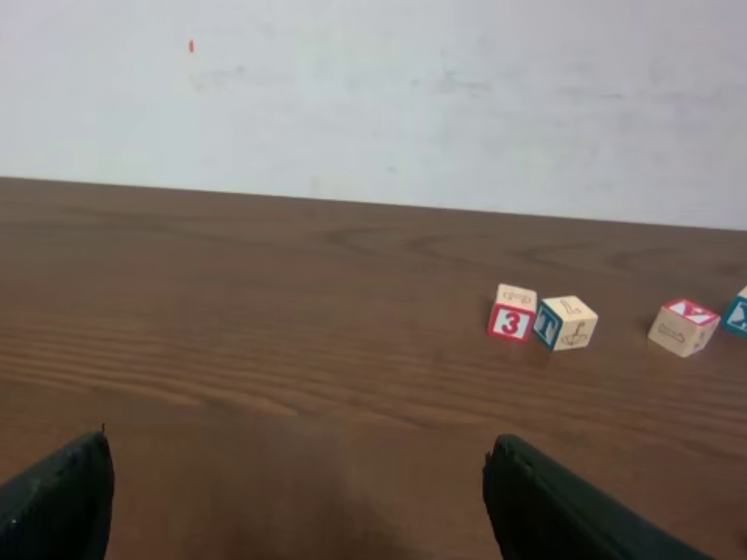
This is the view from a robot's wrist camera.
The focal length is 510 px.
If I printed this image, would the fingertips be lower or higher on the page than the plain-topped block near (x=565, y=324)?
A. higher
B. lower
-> B
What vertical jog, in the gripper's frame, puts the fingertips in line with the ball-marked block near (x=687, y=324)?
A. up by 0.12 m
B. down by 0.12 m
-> B
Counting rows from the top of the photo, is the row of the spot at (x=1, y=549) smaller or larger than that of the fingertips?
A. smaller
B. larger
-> B
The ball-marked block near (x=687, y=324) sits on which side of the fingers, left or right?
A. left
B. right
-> B
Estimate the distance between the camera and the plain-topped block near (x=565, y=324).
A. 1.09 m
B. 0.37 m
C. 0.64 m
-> B
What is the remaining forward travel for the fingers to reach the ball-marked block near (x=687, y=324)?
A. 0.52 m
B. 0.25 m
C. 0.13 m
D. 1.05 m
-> B
